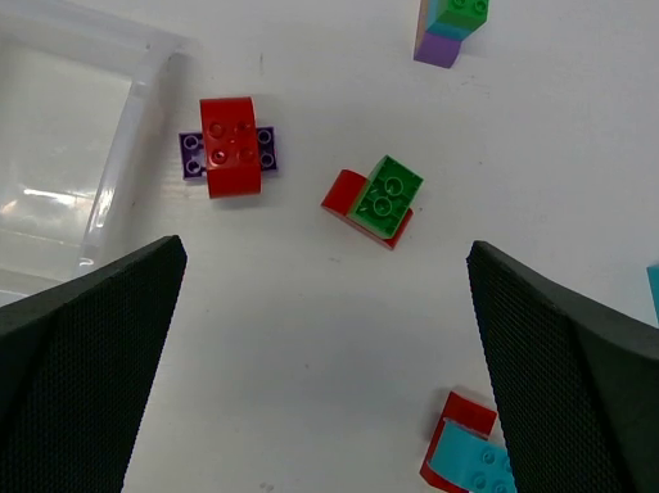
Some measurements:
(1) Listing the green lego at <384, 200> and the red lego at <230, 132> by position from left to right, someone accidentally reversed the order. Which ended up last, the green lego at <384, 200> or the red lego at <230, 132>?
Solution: the red lego
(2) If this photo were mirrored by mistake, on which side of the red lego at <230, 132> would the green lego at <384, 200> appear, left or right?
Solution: left
